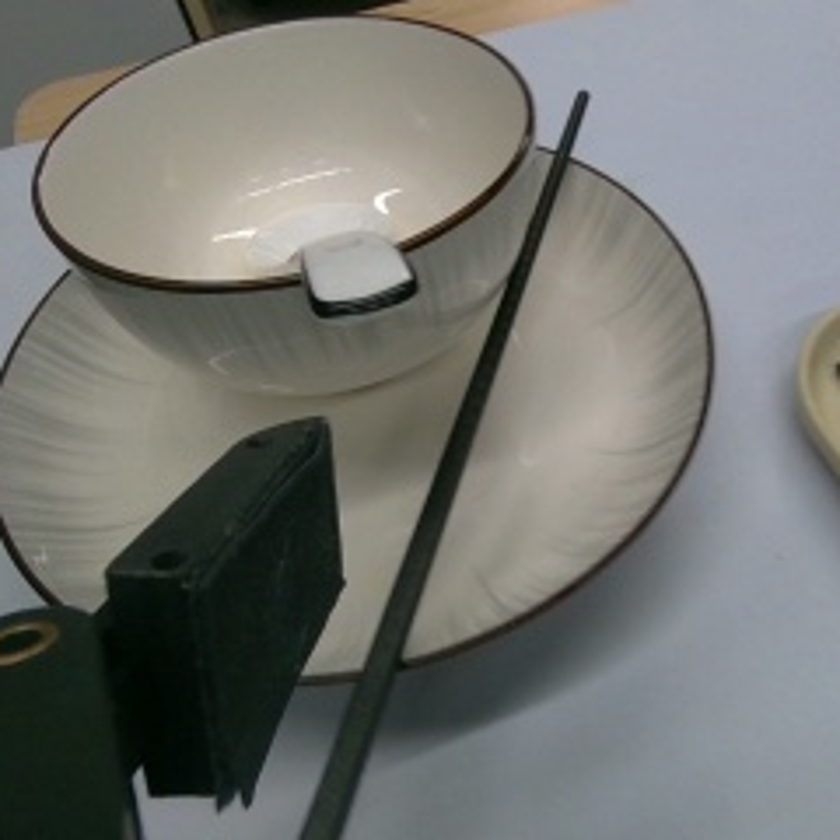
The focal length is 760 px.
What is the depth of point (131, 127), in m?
0.20
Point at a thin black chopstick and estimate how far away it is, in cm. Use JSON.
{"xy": [351, 761], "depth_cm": 13.1}
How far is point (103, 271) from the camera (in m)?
0.15
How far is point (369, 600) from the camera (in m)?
0.18
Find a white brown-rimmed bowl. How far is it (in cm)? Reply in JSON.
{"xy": [299, 131], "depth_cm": 21.9}
